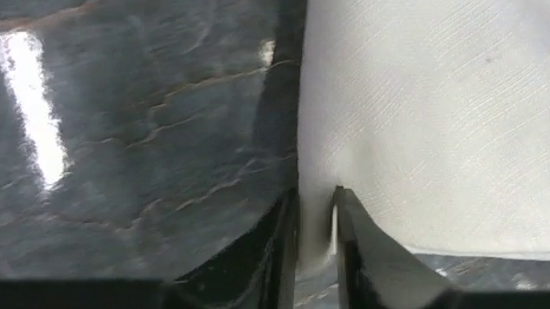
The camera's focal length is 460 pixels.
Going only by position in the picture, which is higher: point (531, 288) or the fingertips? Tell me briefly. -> In the picture, the fingertips appear higher than point (531, 288).
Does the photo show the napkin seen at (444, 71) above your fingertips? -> Yes.
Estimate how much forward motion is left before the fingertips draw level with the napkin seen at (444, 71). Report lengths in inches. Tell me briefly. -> The napkin seen at (444, 71): 1.9 inches.
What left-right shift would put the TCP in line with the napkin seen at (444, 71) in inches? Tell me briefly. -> About 1.9 inches right.
